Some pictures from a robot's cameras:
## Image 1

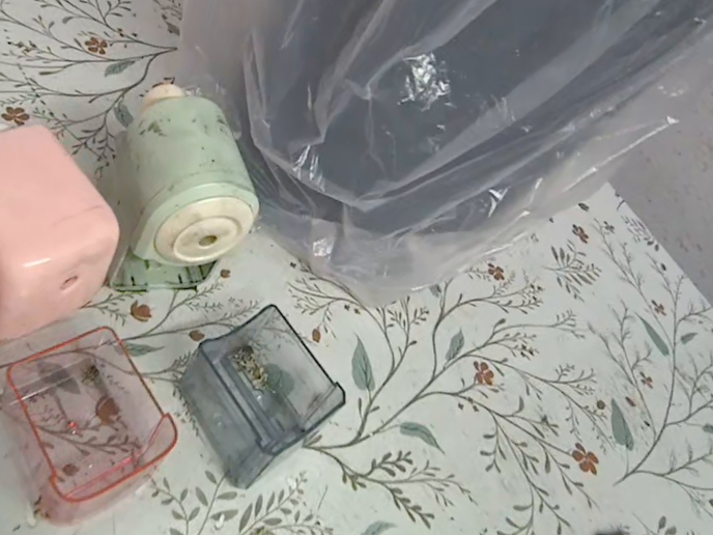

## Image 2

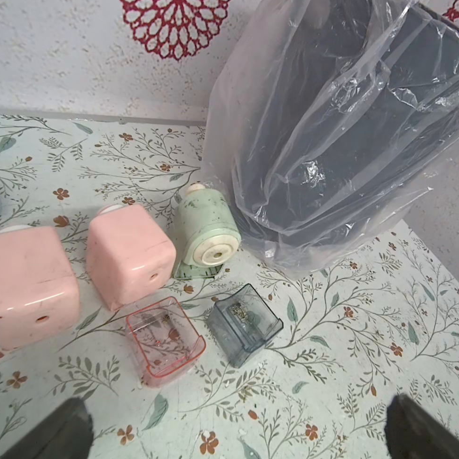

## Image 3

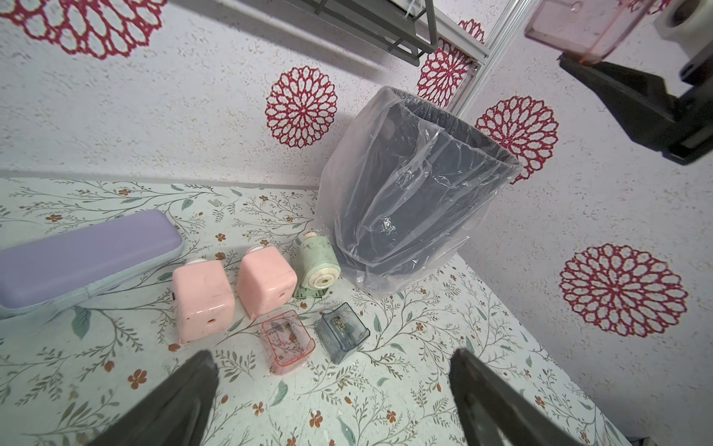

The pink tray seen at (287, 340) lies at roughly thirty-four centimetres from the camera.
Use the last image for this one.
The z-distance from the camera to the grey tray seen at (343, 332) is thirty-seven centimetres.
